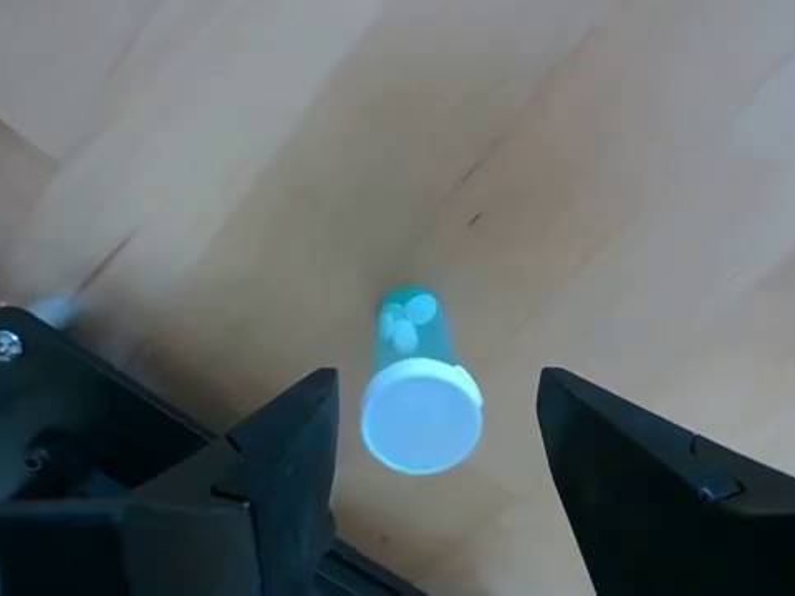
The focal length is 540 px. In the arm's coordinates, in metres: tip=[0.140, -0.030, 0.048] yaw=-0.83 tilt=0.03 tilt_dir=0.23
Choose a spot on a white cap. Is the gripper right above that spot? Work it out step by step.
White cap: pixel (421, 419)
Going straight down, the gripper lands at: (434, 383)
Gap right in the picture: about -0.003 m
Gap up in the picture: about -0.009 m
Picture right, in the arm's axes = (cos(yaw), sin(yaw)) = (cos(-0.83), sin(-0.83)) = (0.675, -0.738)
Picture up, in the arm's axes = (-sin(yaw), cos(yaw)) = (0.738, 0.675)
Move = gap right * picture right + gap up * picture up = -0.003 * (0.675, -0.738) + (-0.009) * (0.738, 0.675) = (-0.009, -0.004) m
Target = tip + move = (0.140, -0.030) + (-0.009, -0.004) = (0.131, -0.034) m
Distance to move = sqrt((-0.009)^2 + (-0.004)^2) = 0.010 m
Lined up (within 0.02 m)? 0.010 < 0.02, so yes
